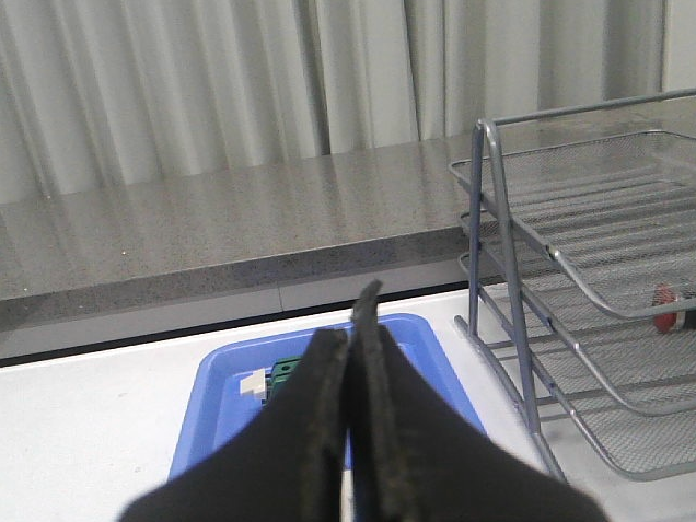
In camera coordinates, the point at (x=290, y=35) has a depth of 45 inches.
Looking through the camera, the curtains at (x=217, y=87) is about 47 inches away.
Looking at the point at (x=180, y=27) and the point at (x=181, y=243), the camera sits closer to the point at (x=181, y=243).
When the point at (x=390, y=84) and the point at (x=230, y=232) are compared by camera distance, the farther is the point at (x=390, y=84).
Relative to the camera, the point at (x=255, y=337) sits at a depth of 28 inches.
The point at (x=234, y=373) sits 25 inches from the camera.
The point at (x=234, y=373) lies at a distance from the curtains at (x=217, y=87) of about 31 inches.
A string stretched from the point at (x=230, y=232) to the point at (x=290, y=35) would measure 21 inches.
